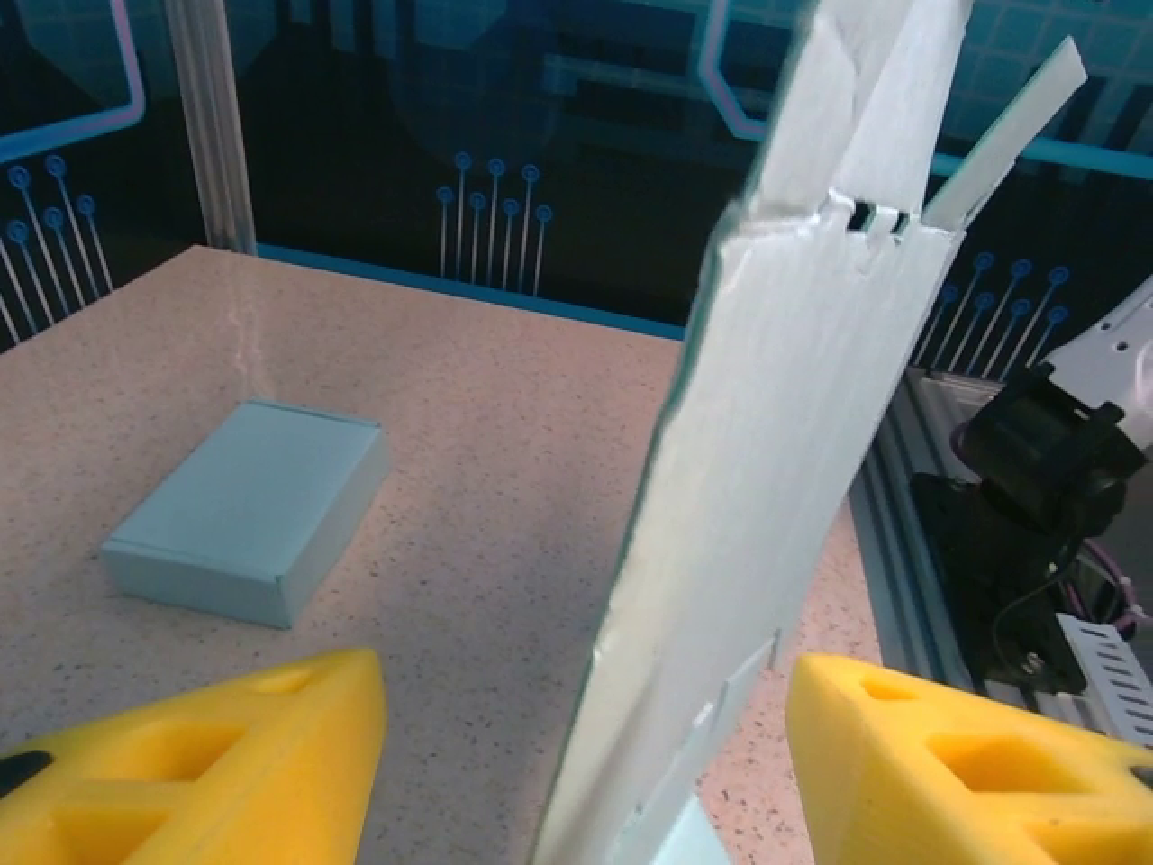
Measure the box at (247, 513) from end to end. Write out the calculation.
True size ≈ 15.4 cm
Edge pixels: (182, 606), (319, 412)
Size in pixels = √((319 − 182)² + (606 − 412)²) = 237 px
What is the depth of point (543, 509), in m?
0.51
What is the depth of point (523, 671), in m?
0.40
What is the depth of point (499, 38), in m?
0.66
